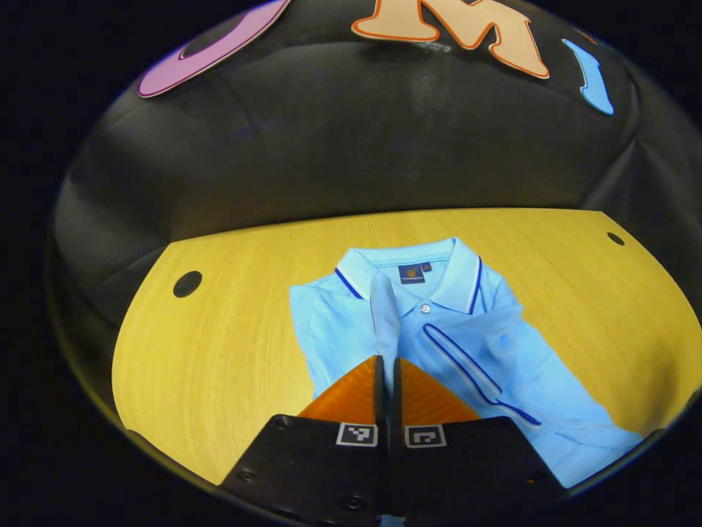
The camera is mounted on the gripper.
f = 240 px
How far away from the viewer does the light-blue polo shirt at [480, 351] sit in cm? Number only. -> 14.9
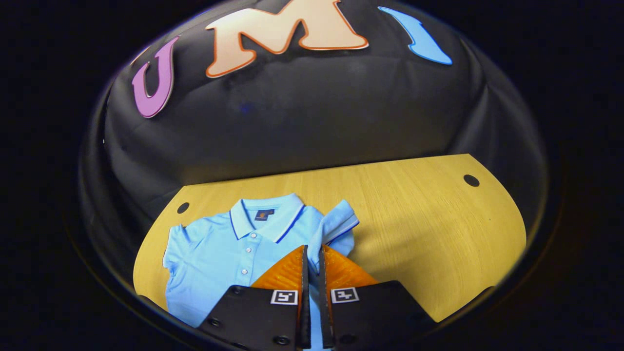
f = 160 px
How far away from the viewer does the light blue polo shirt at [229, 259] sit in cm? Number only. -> 21.2
